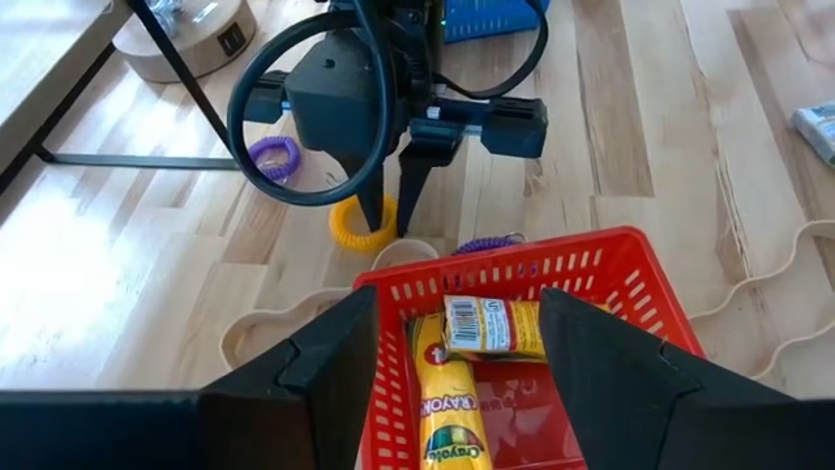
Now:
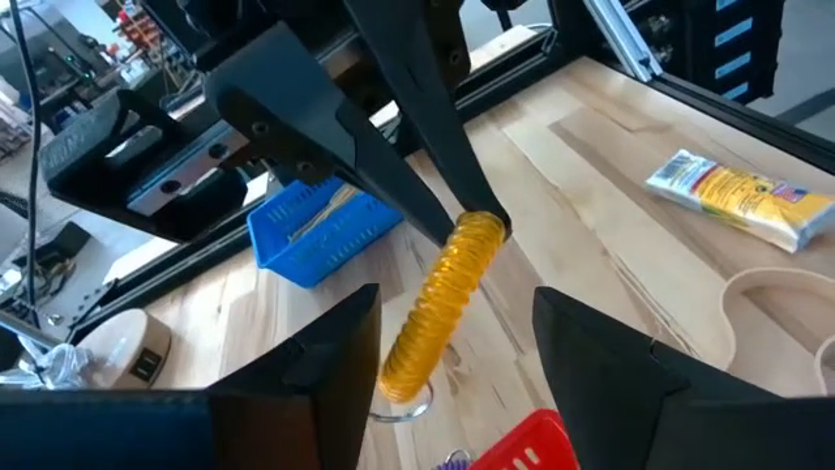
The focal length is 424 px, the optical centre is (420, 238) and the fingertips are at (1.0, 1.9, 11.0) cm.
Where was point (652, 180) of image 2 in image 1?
[805, 111]
